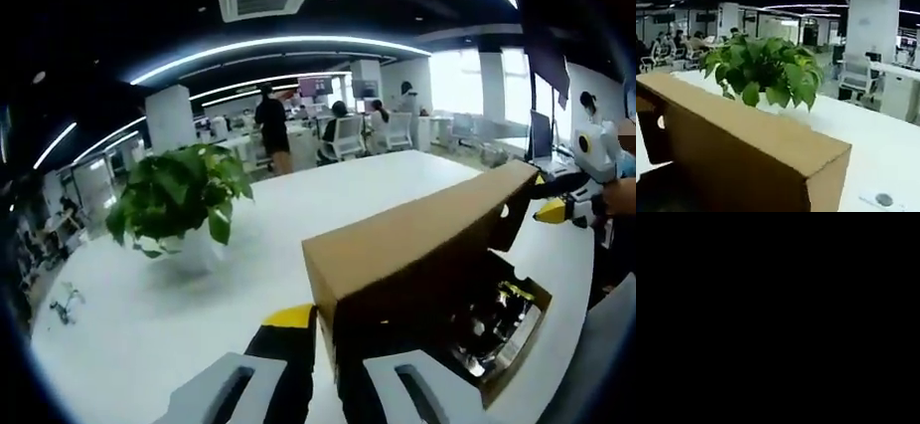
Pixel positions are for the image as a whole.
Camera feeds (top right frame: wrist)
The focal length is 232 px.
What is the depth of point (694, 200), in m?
0.342
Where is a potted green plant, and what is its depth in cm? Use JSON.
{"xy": [759, 70], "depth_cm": 62.0}
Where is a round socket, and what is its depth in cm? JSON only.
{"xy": [884, 199], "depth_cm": 43.6}
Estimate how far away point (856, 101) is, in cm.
338.3
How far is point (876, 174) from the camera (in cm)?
52.4
